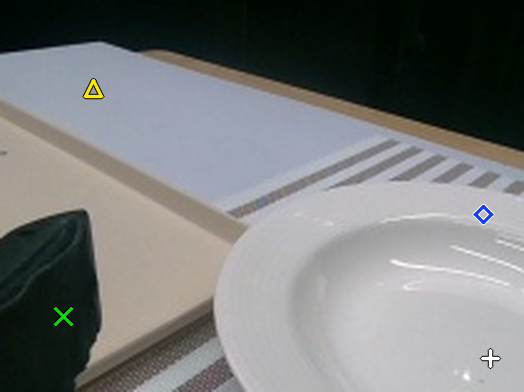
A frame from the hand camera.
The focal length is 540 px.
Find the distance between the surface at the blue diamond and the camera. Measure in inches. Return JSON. {"result_in": 11.0}
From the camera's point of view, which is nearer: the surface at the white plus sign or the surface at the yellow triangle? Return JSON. {"result": "surface at the white plus sign"}
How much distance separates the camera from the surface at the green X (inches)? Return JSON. {"result_in": 3.1}
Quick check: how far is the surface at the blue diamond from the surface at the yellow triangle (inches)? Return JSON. {"result_in": 17.3}
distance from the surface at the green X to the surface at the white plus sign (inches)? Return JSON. {"result_in": 7.6}
